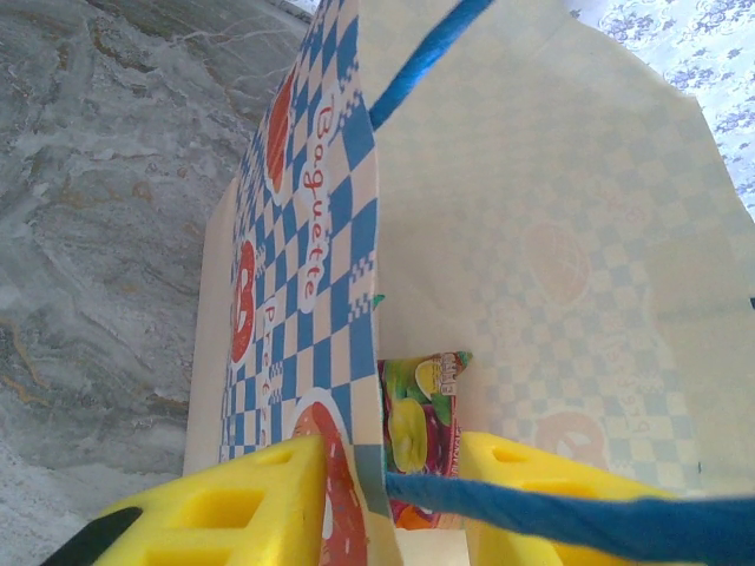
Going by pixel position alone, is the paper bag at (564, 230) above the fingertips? yes
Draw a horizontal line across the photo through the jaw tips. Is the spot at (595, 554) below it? yes
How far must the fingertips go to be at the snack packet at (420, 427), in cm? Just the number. 22.6
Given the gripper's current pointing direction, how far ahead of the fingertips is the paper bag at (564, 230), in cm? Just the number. 18.7
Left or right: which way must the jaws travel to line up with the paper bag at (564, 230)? right
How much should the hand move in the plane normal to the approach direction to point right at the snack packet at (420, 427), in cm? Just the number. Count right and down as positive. [2.2, 14.8]
